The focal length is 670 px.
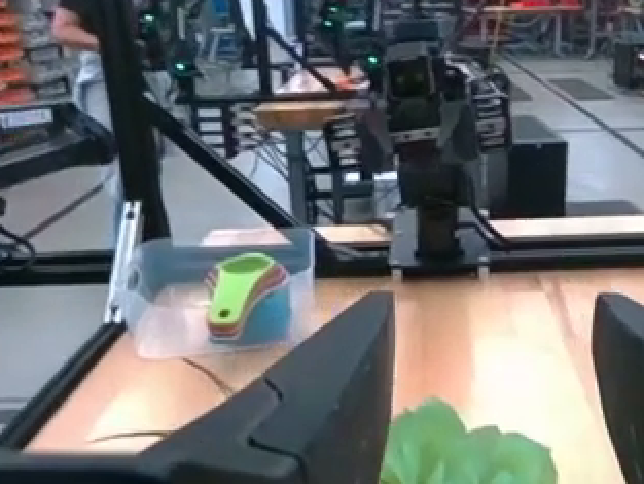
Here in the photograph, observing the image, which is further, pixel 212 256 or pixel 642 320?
pixel 212 256

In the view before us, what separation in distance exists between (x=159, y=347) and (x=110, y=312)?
10.9 centimetres

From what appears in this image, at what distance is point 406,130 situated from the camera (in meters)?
0.66

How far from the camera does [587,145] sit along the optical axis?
4606 mm

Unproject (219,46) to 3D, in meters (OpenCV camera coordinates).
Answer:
(-0.394, -0.774, 2.717)

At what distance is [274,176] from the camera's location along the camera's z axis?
241.6cm

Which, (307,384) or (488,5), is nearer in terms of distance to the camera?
(307,384)

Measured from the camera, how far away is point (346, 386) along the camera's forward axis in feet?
0.26

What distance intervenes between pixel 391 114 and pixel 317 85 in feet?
5.82

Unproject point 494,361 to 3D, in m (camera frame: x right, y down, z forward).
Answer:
(0.167, 0.115, 0.631)

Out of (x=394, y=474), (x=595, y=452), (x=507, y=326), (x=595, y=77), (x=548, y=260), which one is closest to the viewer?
(x=394, y=474)

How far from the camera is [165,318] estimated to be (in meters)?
0.70

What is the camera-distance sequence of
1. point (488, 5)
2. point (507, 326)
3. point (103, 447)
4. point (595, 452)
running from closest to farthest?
point (595, 452) → point (103, 447) → point (507, 326) → point (488, 5)

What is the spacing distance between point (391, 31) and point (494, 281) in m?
0.32

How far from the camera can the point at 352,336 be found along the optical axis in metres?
0.09

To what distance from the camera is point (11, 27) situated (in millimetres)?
4913

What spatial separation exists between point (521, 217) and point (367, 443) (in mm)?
2698

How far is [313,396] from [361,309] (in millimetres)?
26

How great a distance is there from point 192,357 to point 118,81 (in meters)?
0.32

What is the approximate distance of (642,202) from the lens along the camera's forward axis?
11.197 ft

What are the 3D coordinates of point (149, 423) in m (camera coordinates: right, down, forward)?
(-0.143, 0.153, 0.605)

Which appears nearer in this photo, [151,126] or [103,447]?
[103,447]

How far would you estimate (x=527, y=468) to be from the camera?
0.889 feet
